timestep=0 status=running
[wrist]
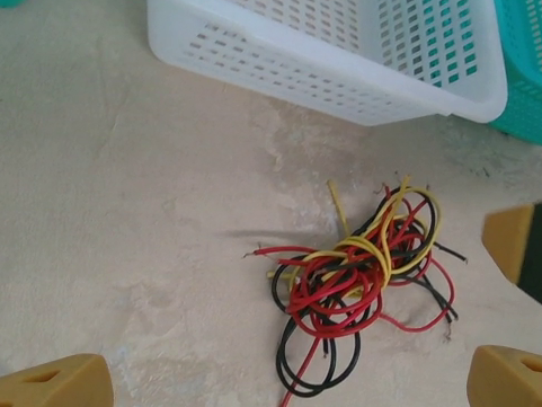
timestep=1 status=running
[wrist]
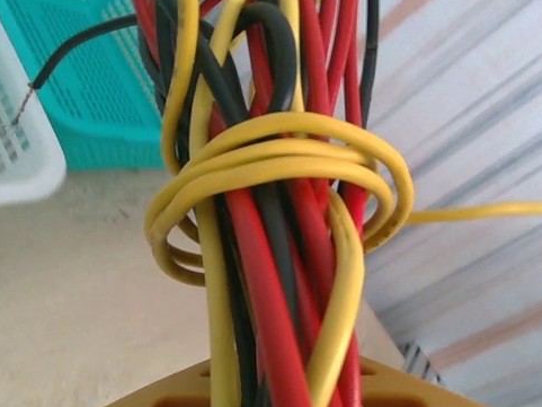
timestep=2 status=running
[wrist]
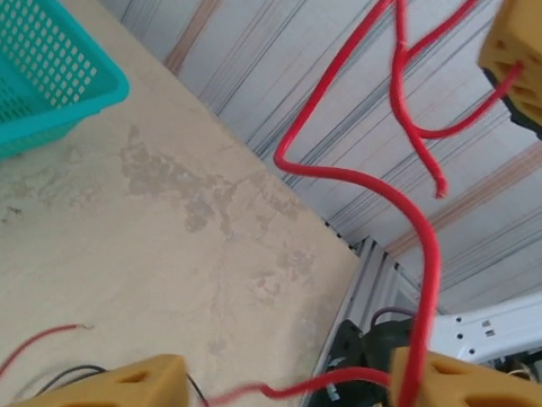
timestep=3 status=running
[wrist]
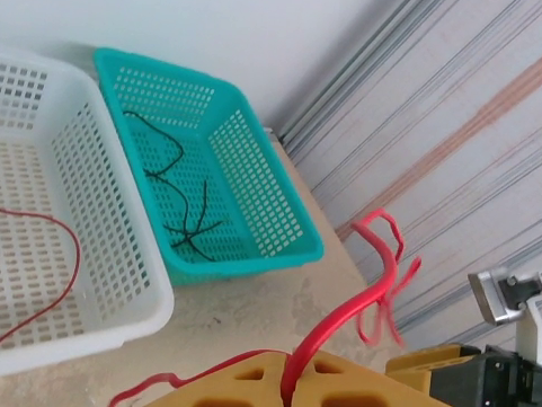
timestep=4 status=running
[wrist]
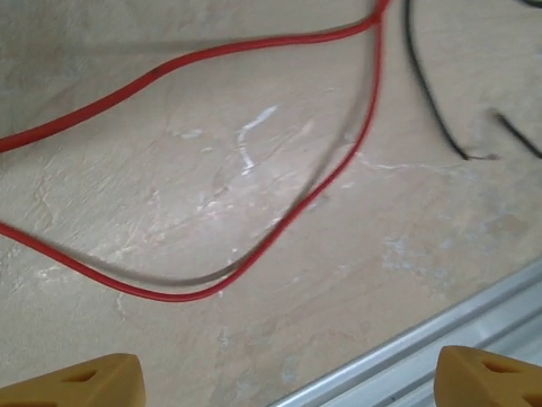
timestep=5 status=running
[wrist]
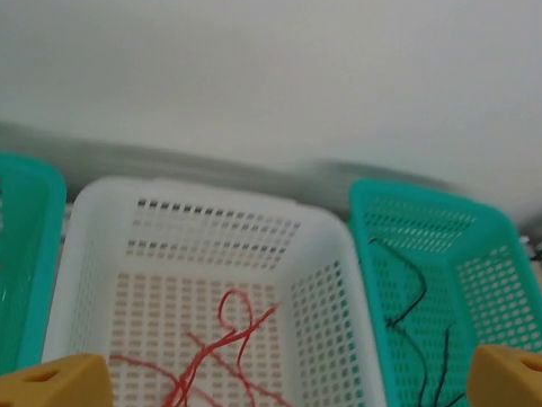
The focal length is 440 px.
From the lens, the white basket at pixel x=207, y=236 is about 45 cm away.
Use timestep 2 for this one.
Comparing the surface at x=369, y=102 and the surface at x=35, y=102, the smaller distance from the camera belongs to the surface at x=35, y=102.
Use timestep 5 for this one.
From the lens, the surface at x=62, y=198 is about 36 cm away.
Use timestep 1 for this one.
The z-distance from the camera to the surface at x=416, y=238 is 76 cm.
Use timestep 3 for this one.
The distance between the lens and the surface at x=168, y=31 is 67 cm.
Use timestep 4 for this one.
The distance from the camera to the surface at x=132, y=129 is 16 cm.
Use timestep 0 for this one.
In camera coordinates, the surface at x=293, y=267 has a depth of 30 cm.
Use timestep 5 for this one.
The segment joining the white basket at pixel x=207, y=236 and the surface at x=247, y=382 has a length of 15 cm.
